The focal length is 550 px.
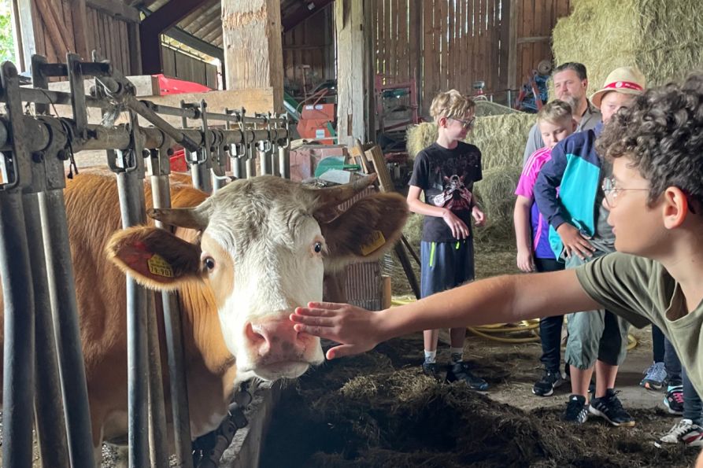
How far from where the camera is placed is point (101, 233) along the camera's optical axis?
2.15 metres

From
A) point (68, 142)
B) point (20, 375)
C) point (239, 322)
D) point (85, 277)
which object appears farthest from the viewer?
point (85, 277)

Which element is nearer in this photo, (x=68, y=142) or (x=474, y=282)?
(x=68, y=142)

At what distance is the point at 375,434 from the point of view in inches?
114

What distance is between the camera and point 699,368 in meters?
1.33

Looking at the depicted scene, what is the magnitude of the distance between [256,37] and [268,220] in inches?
67.9

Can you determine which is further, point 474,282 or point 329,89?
point 329,89

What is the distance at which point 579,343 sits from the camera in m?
3.15

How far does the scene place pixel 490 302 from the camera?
1.68 metres

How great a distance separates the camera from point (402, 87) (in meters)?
12.4

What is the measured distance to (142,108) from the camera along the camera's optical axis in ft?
5.10

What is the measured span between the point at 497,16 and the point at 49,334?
1476 centimetres

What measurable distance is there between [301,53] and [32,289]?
55.5 feet

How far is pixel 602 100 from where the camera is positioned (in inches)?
119

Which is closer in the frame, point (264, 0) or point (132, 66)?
point (264, 0)

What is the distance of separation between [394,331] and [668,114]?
904mm

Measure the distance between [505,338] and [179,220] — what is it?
352cm

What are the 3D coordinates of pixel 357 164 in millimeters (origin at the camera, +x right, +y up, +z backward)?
(61, 764, -6012)

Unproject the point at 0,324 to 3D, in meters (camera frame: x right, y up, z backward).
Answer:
(-1.28, -0.33, -1.99)

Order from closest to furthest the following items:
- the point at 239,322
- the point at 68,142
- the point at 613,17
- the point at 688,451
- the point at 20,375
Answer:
the point at 20,375
the point at 68,142
the point at 239,322
the point at 688,451
the point at 613,17

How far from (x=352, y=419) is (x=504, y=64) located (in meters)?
12.7

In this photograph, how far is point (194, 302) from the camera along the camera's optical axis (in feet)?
7.21

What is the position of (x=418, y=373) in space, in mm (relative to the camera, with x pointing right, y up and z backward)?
(451, -940, -3680)
